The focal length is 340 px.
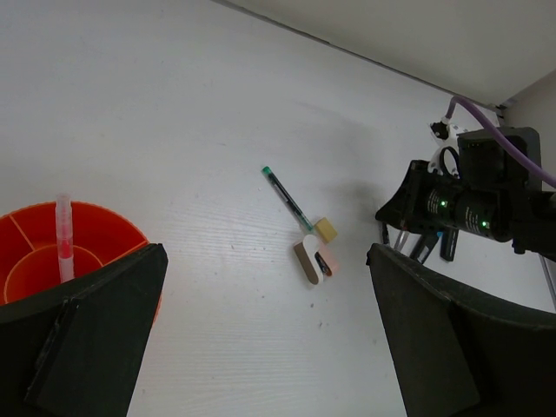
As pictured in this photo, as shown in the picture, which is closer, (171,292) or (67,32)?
(171,292)

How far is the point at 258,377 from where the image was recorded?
39.1 centimetres

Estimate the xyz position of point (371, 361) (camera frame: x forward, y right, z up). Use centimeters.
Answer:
(46.0, 12.4, -20.2)

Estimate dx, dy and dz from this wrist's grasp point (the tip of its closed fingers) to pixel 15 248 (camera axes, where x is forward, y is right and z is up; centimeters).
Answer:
(12.7, -21.3, -1.2)

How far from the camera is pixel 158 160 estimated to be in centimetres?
42.7

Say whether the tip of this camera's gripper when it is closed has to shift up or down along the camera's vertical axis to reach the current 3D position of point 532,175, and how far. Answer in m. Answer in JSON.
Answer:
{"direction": "up", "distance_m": 0.052}

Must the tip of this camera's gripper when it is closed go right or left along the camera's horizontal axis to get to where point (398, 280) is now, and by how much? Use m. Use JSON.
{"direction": "right", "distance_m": 0.046}

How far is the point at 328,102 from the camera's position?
594 millimetres

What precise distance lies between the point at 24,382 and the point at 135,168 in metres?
0.38

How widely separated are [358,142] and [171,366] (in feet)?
1.46

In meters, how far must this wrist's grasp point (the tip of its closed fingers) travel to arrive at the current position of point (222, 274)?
0.28

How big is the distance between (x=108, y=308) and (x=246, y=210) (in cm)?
35.7

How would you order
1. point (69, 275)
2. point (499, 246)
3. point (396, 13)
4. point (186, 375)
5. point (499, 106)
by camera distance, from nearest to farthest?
point (69, 275) < point (186, 375) < point (396, 13) < point (499, 246) < point (499, 106)

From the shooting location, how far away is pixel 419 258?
54.4 centimetres

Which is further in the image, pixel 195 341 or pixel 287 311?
pixel 287 311

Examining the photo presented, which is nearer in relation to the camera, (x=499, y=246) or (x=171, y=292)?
(x=171, y=292)

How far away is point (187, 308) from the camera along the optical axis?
383 mm

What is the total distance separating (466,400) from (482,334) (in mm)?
21

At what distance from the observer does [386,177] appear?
59.2 cm

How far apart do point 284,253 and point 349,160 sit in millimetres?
211

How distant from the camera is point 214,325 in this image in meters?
0.39

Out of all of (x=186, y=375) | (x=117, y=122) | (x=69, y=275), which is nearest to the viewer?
(x=69, y=275)

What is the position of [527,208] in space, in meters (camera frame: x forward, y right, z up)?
(0.322, 0.237, 0.004)

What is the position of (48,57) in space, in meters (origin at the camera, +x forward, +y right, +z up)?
(0.411, -0.284, 0.190)

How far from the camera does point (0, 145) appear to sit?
35.8 cm

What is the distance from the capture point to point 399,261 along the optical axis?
0.12 metres

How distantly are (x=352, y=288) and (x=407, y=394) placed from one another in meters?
0.39
